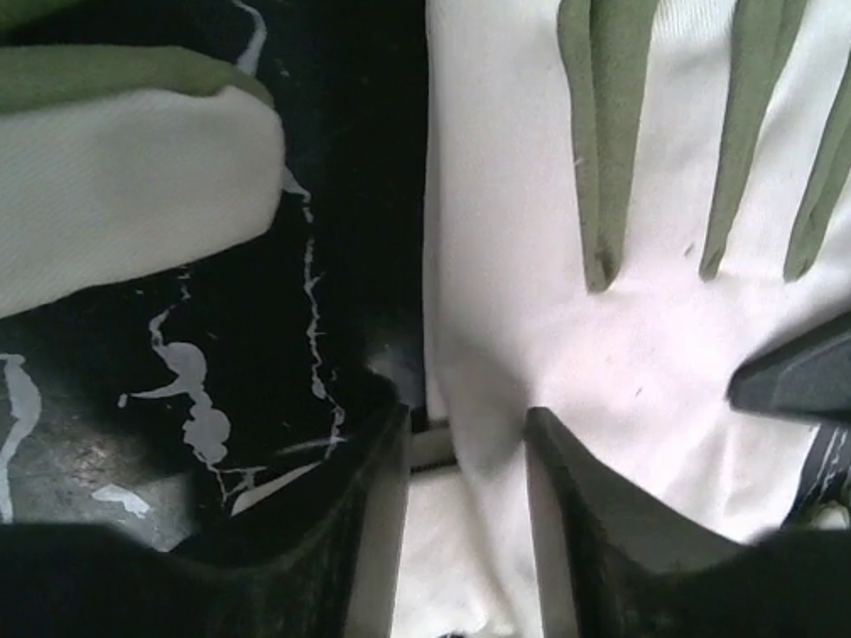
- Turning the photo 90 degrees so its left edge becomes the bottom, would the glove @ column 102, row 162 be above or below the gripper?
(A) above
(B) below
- (B) below
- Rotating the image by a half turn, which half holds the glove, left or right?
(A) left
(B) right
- (B) right
